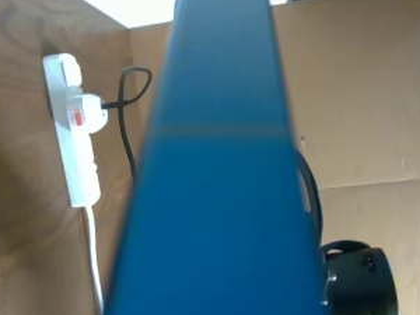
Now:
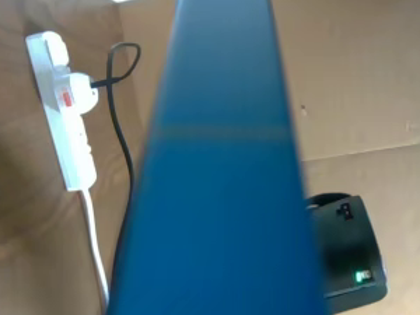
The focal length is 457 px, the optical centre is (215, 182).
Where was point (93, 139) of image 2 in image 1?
[99, 158]
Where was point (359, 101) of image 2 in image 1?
[357, 135]
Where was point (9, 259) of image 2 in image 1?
[12, 270]
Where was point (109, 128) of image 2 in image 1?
[118, 149]
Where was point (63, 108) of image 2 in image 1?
[74, 127]
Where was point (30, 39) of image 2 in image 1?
[46, 60]
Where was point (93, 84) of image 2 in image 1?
[103, 105]
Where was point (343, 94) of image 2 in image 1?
[342, 128]
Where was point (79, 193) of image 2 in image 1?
[82, 210]
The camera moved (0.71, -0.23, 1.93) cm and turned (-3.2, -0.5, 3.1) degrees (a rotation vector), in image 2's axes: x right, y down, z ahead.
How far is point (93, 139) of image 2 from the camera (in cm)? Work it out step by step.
Match in image 1: (99, 158)
Lens distortion: small
With the camera's turn undone = (99, 158) rotated by (3.2, 0.5, -3.1) degrees = (101, 139)
Parallax in x = 101 − 93 = 8 px, too small to triangulate
Estimated depth ≈ 73.3 cm
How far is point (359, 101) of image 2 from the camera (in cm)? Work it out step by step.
Match in image 1: (357, 135)
Lens distortion: small
With the camera's turn undone = (357, 135) rotated by (3.2, 0.5, -3.1) degrees = (359, 101)
Parallax in x = 359 − 359 = 0 px, too small to triangulate
Estimated depth ≈ 93.8 cm
